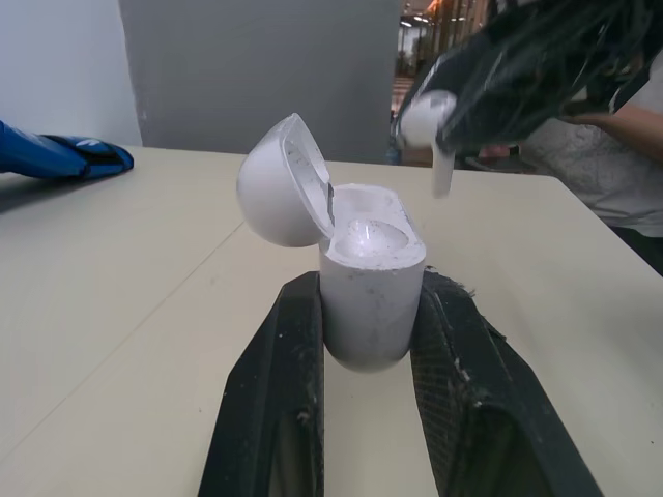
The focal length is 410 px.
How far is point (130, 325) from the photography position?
280 mm

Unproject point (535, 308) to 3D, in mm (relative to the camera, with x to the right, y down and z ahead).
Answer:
(154, 44, 307)

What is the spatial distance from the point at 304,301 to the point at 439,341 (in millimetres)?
25

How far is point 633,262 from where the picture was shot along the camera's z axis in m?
0.391

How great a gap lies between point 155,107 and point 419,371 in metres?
0.955

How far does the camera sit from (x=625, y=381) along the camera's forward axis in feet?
0.789

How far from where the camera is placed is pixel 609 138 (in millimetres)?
902

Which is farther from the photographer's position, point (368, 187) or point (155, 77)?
point (155, 77)

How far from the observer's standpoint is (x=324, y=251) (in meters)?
0.077

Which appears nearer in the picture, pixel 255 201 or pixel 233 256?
pixel 255 201

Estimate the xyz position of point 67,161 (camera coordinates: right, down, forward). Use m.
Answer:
(-0.349, -0.118, 0.534)

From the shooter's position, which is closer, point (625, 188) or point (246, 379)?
point (246, 379)

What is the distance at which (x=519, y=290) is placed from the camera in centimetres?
33.1

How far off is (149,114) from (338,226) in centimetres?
94.8

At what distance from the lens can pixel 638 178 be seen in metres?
0.909

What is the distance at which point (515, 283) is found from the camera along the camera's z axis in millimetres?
341

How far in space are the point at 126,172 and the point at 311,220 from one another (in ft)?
2.046

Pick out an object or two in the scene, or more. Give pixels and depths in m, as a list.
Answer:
- person [611, 155]: 0.910 m
- case [367, 280]: 0.072 m
